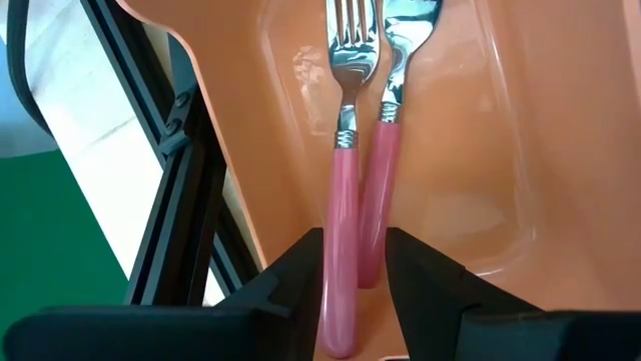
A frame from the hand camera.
lateral correction for the orange tray at x=561, y=150: Right.
fingertip-to-pink fork at x=343, y=150 distance: 5.9cm.
gripper advance needed to reach the orange tray at x=561, y=150: 3.7cm.
wrist-cam vertical offset from the gripper axis to the orange tray at x=561, y=150: 2.2cm up.
